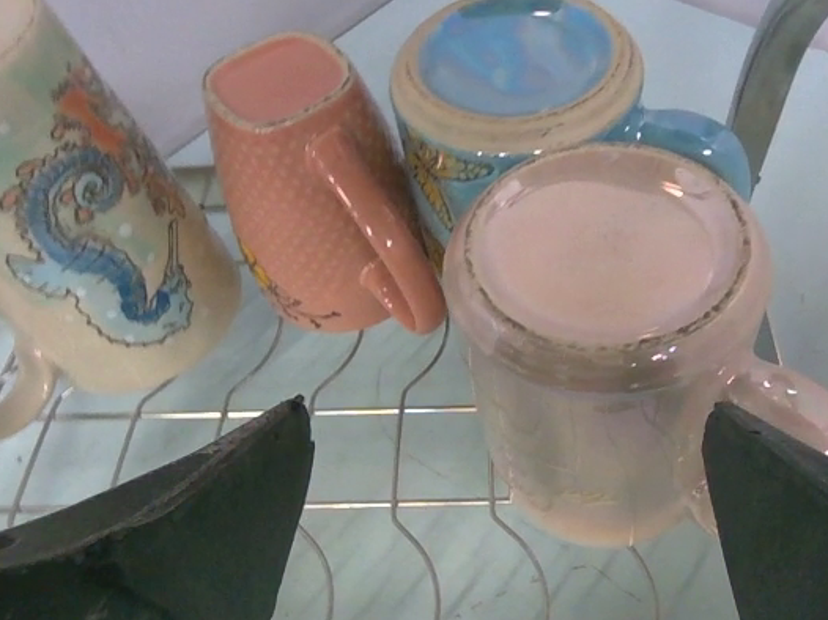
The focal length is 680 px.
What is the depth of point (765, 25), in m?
0.251
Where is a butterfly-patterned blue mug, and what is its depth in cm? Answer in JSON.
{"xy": [518, 76], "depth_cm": 21.4}
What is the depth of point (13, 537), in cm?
7.9
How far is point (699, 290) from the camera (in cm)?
15.7
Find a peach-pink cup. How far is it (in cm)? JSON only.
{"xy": [318, 199], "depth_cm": 24.4}
